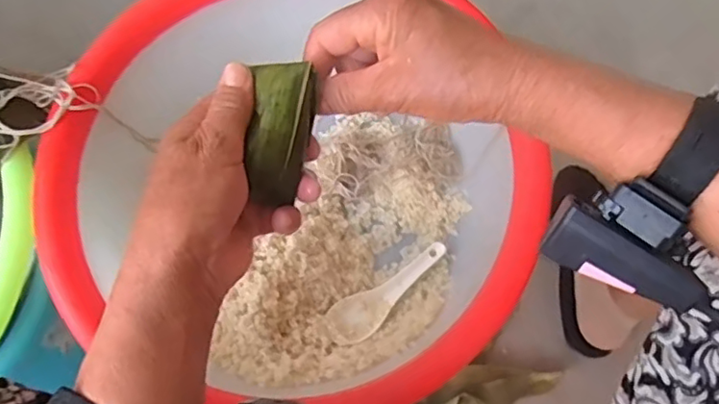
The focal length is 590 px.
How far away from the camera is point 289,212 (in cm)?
32.6

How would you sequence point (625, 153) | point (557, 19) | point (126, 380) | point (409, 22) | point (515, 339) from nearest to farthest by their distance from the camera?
point (126, 380)
point (625, 153)
point (409, 22)
point (515, 339)
point (557, 19)

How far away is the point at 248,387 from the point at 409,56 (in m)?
0.273

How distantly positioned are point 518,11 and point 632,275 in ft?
2.517

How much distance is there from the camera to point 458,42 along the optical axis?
0.933ft

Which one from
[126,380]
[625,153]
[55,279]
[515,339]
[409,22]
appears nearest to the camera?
[126,380]

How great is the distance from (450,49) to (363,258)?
0.267m

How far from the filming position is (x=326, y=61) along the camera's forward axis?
1.081ft

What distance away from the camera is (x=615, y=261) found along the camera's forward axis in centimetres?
27.2

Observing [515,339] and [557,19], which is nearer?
[515,339]

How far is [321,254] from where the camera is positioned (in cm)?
49.3

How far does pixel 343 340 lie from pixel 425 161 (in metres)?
0.177

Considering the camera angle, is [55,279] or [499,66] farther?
[55,279]

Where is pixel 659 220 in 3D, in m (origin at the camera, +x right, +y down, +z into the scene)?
(0.131, 0.008, 0.259)

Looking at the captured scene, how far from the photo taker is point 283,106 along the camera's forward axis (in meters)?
0.309

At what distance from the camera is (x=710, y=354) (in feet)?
1.111

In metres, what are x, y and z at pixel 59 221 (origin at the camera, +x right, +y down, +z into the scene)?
(-0.218, 0.014, 0.429)

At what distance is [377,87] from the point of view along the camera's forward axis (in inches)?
12.03

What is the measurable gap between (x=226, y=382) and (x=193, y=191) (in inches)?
8.65

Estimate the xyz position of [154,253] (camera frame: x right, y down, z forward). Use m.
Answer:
(-0.091, 0.023, 0.263)

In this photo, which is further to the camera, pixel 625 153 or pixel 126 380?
pixel 625 153

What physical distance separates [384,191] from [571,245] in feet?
0.906

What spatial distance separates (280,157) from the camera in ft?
1.028
